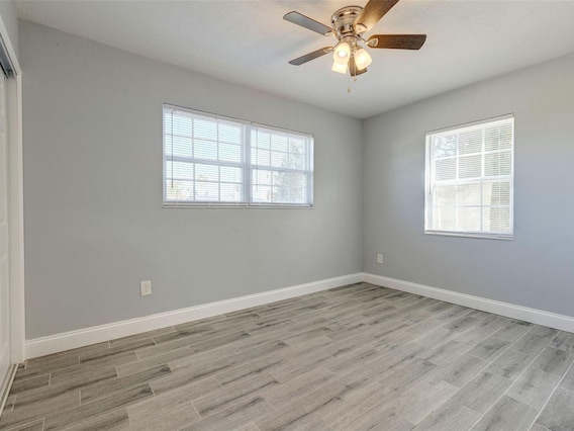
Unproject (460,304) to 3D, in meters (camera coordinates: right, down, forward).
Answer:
(2.09, 1.06, 3.44)

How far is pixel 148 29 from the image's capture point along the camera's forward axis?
2339 mm

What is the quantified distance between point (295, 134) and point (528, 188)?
8.69 ft

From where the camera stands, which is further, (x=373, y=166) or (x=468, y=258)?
(x=373, y=166)

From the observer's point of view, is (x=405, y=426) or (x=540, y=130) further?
(x=540, y=130)

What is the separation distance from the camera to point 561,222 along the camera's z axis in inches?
107

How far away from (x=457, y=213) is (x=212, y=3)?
3.37m

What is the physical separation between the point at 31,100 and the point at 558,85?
461 centimetres

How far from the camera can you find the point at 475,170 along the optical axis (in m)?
3.36

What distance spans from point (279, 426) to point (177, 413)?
0.59 m

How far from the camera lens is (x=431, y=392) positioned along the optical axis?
1806 mm

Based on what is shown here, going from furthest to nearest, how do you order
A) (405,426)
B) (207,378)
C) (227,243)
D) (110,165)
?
(227,243) → (110,165) → (207,378) → (405,426)

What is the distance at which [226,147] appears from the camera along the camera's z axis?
3252 mm

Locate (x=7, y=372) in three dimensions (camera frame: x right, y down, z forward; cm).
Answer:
(-190, 107, 199)

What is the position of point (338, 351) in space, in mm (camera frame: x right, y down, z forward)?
(416, 1103, 2336)

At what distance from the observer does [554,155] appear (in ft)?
9.02

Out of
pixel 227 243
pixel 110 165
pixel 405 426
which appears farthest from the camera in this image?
pixel 227 243

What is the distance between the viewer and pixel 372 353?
7.54 ft

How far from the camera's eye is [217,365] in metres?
2.14

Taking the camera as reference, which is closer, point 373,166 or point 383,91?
point 383,91

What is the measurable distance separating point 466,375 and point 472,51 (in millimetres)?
2694

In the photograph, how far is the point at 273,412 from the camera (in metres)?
1.64

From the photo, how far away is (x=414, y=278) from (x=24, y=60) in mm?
4615
